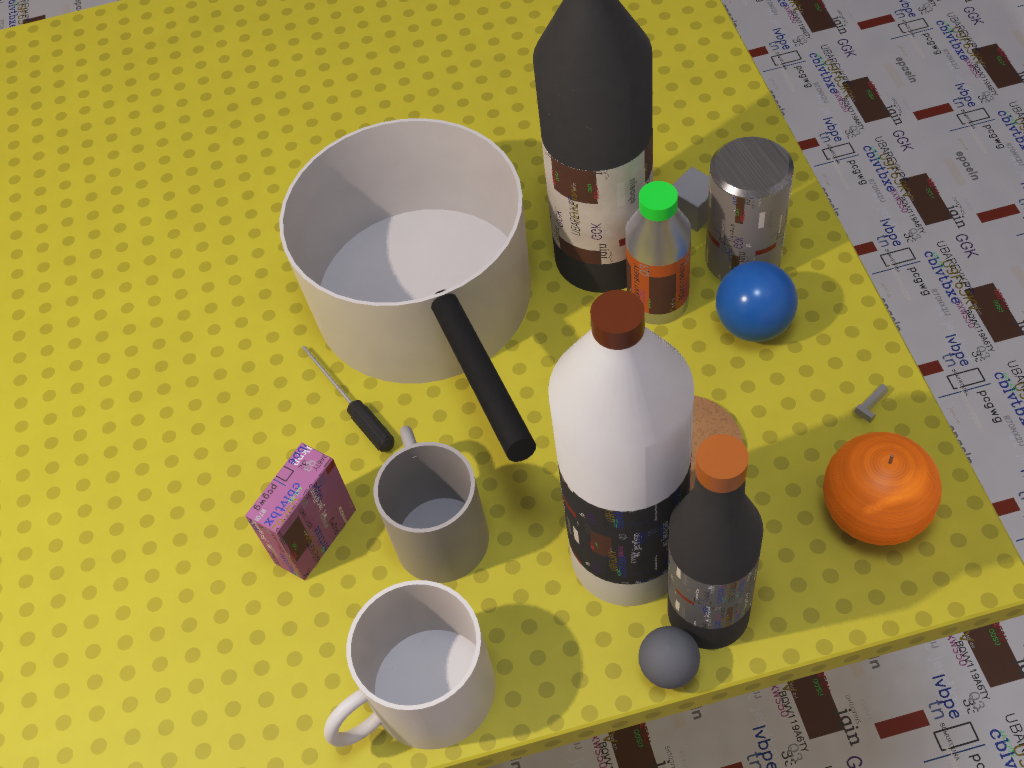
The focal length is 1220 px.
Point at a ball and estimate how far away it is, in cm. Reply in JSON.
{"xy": [669, 657], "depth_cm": 84.2}
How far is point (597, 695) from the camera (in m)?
0.875
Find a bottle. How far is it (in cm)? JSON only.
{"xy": [659, 254], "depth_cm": 96.7}
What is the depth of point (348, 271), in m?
1.107
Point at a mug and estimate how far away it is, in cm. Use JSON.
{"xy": [416, 667], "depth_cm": 89.6}
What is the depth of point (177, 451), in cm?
102.4
